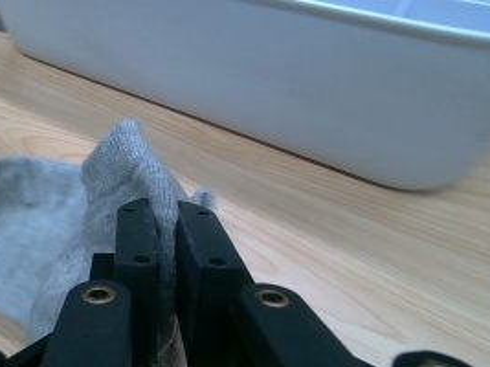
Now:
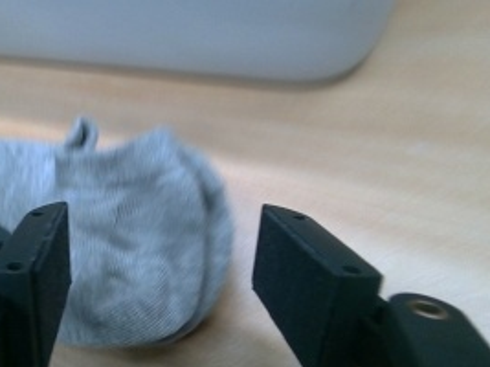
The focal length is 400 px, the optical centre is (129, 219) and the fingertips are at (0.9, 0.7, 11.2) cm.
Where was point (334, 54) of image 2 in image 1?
[435, 175]
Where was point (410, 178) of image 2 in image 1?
out of view
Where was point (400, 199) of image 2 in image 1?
[486, 321]
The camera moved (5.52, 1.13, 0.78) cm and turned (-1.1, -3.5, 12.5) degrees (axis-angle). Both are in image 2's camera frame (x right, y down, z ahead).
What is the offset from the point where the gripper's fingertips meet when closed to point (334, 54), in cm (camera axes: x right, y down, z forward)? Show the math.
In image 1: (435, 175)
Lens distortion: small
Corrected for the turn = (435, 175) rotated by (1.1, 3.5, -12.5) degrees = (458, 93)
Parallax in x = 458 - 334 = 124 px
Pixels from centre = 458 - 129 = 329 px
Depth = (focal length × move right - pixels from centre × move ahead) / parallax = (400 × 5.52 - 329 × 0.78) / 124 = (2208 - 256.62) / 124 = 1951.38 / 124 = 15.7 cm
Right of the camera = (x - centre x) × depth / focal length = (334 - 129) × 15.7 / 400 = 8.0 cm
Down from the camera = (y - centre y) × depth / focal length = (54 - 219) × 15.7 / 400 = -6.5 cm
Offset = (right, down, depth) - fingertips = (8.0, -6.5, 15.7) - (0.9, 0.7, 11.2) = (7.1, -7.2, 4.5) cm
Would the fingertips close on that exact spot? no
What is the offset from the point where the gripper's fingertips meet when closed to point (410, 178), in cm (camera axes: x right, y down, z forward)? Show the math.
In image 1: out of view, so can't triangulate
Estimated depth ≈ 13.6 cm
Right of the camera = (x - centre x) × depth / focal length = (410 - 129) × 13.6 / 400 = 9.6 cm
Down from the camera = (y - centre y) × depth / focal length = (178 - 219) × 13.6 / 400 = -1.4 cm
Offset = (right, down, depth) - fingertips = (9.6, -1.4, 13.6) - (0.9, 0.7, 11.2) = (8.7, -2.1, 2.4) cm
Would the fingertips close on that exact spot? no
